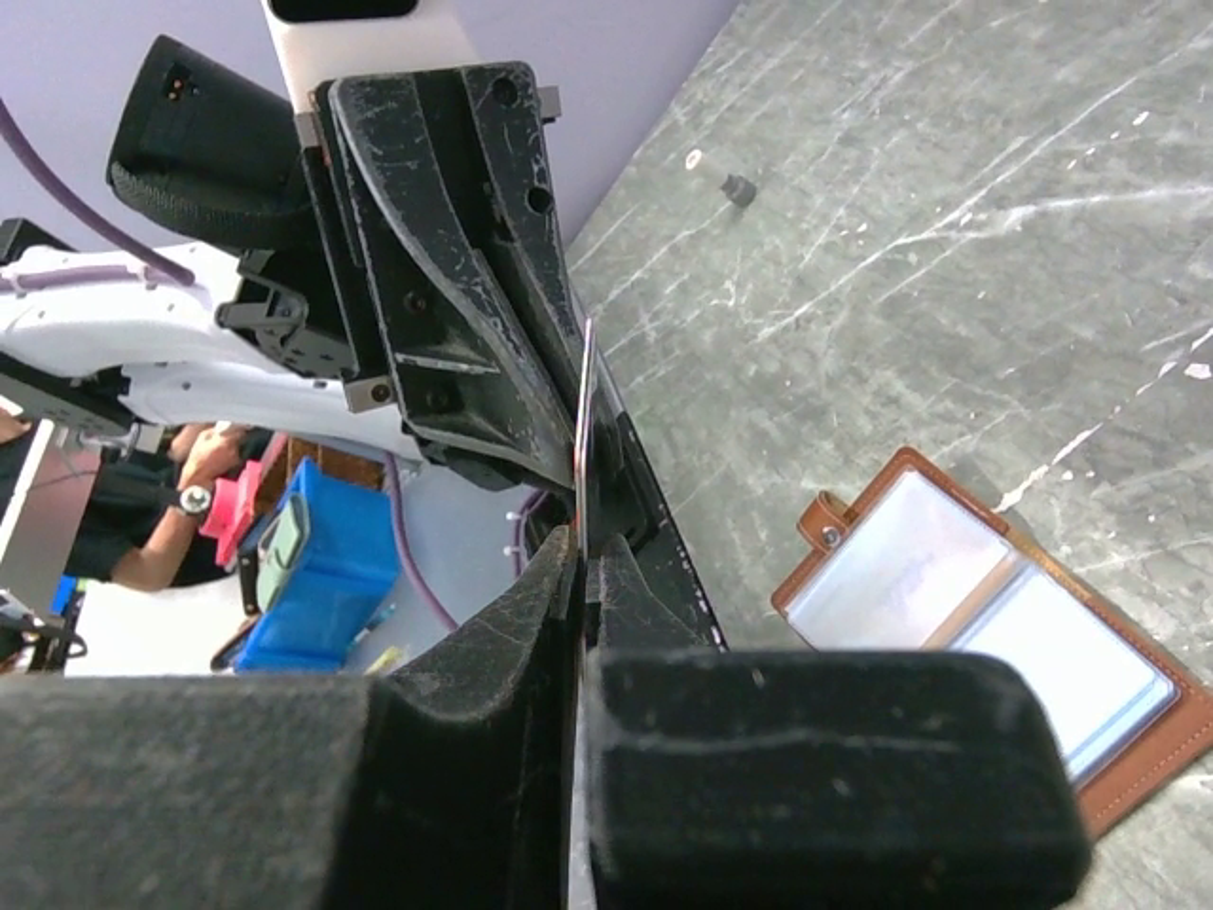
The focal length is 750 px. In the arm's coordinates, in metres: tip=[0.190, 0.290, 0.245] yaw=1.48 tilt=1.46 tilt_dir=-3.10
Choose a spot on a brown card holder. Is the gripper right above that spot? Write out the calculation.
Brown card holder: pixel (1177, 738)
Going straight down, the gripper lands at: (1080, 687)
Error right in the image ≈ 0.024 m
Error up in the image ≈ -0.020 m
Image right, in the arm's axes = (cos(yaw), sin(yaw)) = (cos(1.48), sin(1.48)) = (0.091, 0.996)
Image up, in the arm's axes = (-sin(yaw), cos(yaw)) = (-0.996, 0.091)
Move = error right × image right + error up × image up = 0.024 × (0.091, 0.996) + (-0.020) × (-0.996, 0.091) = (0.022, 0.022) m
Target = tip + move = (0.190, 0.290) + (0.022, 0.022) = (0.212, 0.312) m
Distance to move = √(0.022² + 0.022²) = 0.031 m
Lined up (within 0.02 m)? 0.031 ≥ 0.02, so no
